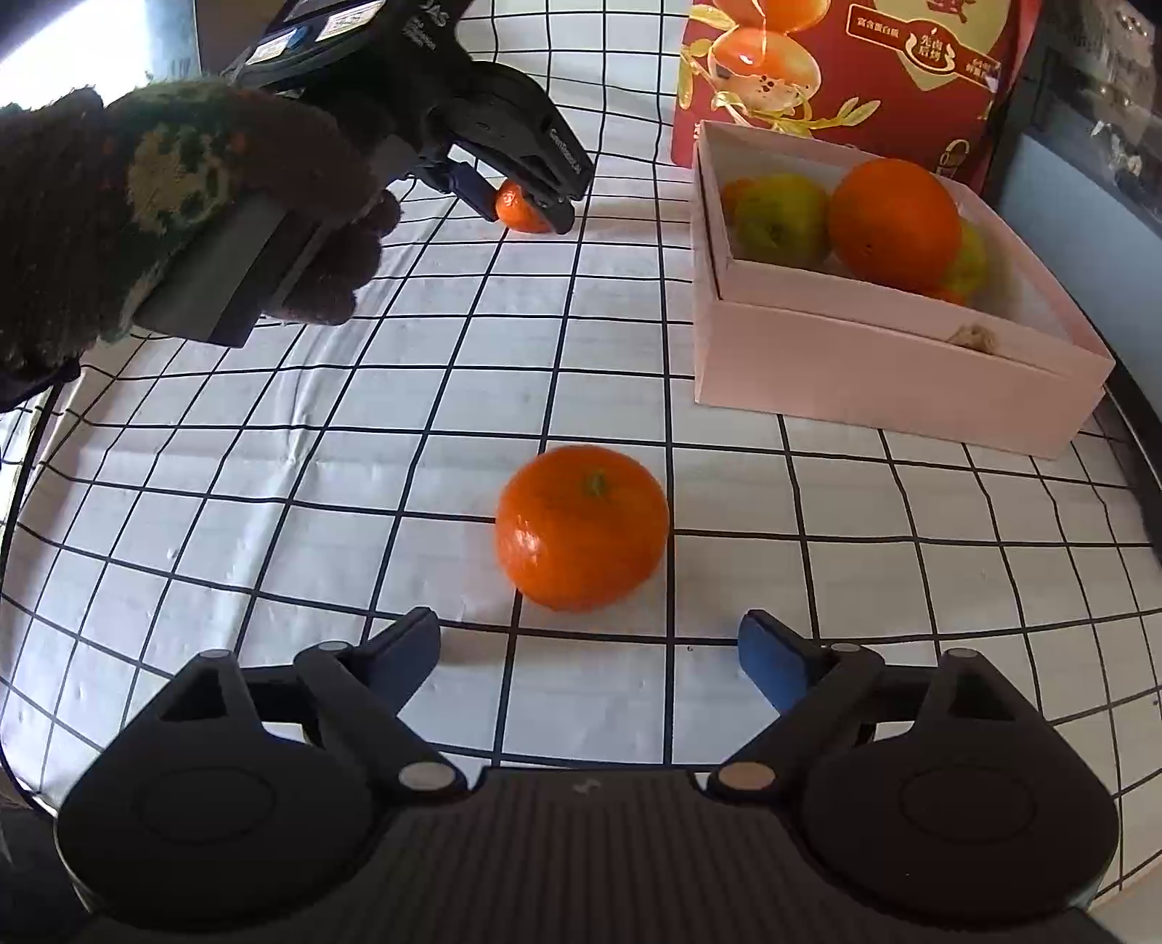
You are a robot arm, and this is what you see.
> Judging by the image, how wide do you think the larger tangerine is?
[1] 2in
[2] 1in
[1] 2in
